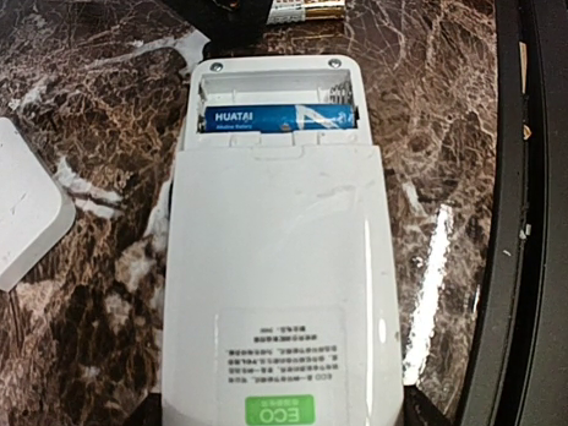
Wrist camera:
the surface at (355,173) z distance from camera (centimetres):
10.4
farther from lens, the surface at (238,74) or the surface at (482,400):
surface at (238,74)
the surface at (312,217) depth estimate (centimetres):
10.0
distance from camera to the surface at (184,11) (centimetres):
12.1
